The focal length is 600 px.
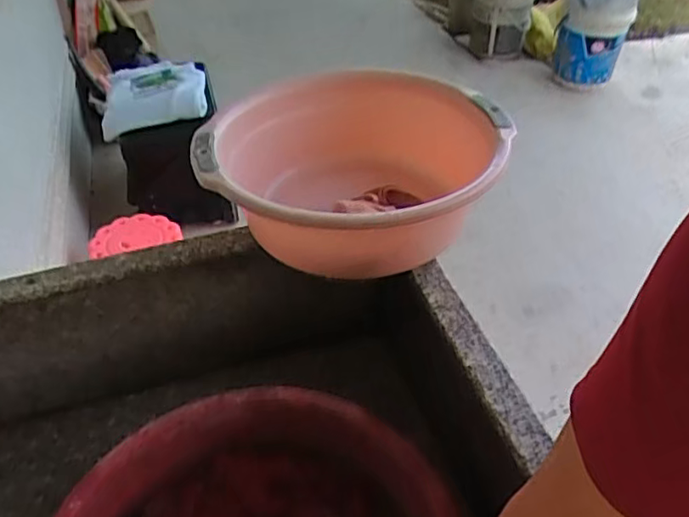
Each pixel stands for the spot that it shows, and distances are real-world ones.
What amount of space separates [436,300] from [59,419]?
0.497m

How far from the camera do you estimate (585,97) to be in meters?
2.703

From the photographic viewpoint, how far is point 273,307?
30.64 inches

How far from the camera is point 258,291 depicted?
751mm

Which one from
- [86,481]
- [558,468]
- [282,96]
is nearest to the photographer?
[558,468]

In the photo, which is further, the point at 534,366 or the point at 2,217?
the point at 534,366

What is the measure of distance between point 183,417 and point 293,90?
0.386 metres

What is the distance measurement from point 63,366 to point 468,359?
487 millimetres

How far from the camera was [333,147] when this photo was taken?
779mm

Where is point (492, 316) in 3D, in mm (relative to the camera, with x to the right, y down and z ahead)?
(422, 166, 1725)

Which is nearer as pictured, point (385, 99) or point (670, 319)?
point (670, 319)

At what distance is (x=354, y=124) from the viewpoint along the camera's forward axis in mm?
750

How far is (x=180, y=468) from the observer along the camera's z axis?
1.995 ft

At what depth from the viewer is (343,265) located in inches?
23.98

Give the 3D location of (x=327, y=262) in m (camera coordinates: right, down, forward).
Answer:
(-0.017, 0.004, 0.604)

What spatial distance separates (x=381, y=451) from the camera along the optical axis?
2.020 feet

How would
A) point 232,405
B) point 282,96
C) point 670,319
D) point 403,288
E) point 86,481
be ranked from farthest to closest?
point 403,288 > point 282,96 > point 232,405 > point 86,481 > point 670,319

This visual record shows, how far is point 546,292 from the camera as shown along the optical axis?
5.725 ft

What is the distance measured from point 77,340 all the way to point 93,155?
52.02 inches

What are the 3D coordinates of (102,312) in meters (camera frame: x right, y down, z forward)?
(-0.277, 0.062, 0.694)

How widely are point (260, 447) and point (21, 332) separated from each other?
0.982 feet

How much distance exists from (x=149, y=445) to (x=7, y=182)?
0.767m
